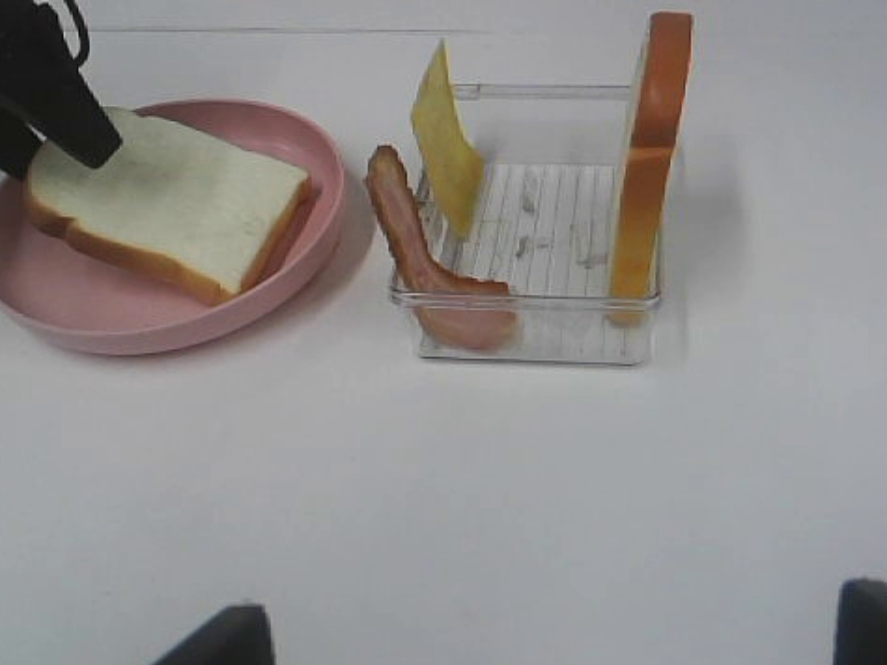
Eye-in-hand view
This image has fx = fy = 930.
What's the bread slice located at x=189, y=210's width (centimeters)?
Around 13.4 cm across.
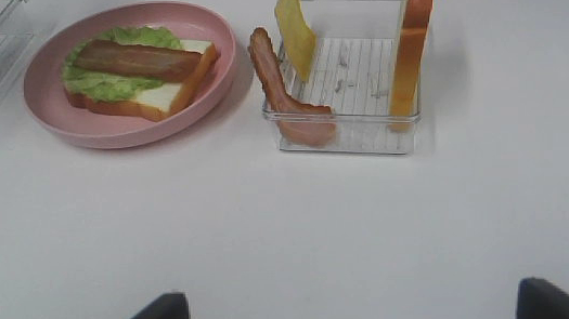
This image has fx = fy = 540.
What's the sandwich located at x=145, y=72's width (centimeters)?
Around 13.7 cm across.
